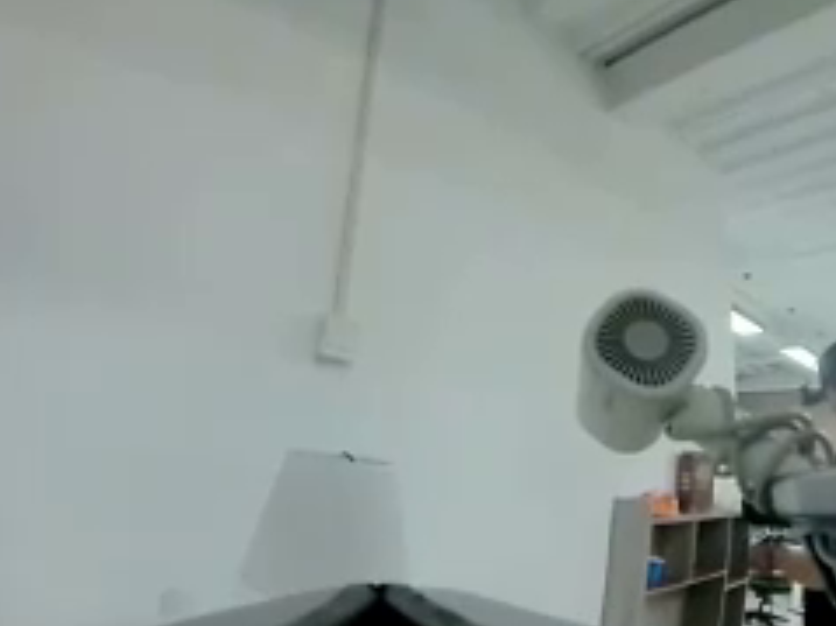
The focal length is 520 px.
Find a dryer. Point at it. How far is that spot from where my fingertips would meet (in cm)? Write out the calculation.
Where the fingertips would meet: pixel (411, 575), depth ≈ 11.0 cm
Dryer: pixel (648, 368), depth ≈ 29.2 cm
Forward = object depth − fingertip depth = 29.2 − 11.0 = 18.2 cm
Right of the fingertips ≈ 15.4 cm
Down from the fingertips ≈ -3.3 cm
Straight-line distance = √(forward² + right² + down²) = √(18.2² + 15.4² + (-3.3)²) = 24.1 cm
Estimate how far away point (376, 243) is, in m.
1.204
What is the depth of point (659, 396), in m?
0.284
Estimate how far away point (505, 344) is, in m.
1.367
